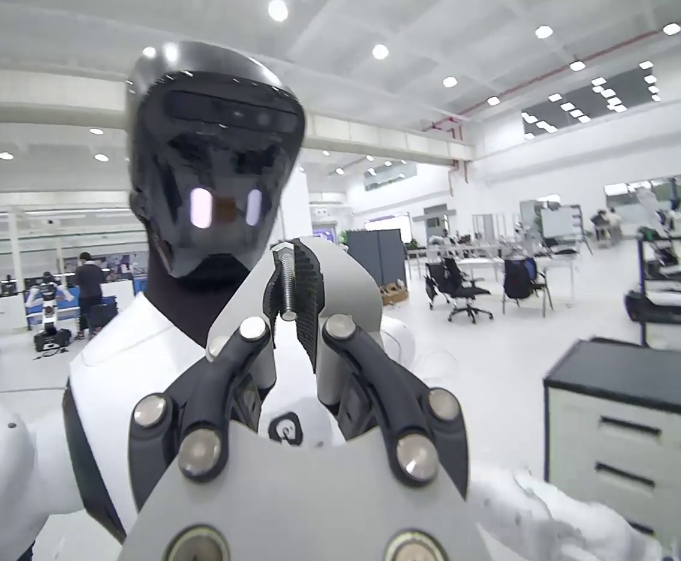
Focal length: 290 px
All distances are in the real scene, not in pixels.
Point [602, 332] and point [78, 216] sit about 7.90 metres from each other.
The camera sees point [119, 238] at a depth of 5.05 metres.
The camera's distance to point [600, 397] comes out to 0.69 metres.
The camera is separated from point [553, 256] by 4.16 metres.
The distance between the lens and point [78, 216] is 4.76 metres.
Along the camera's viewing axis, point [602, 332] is 2.99 metres out.
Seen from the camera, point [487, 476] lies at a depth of 0.48 metres.
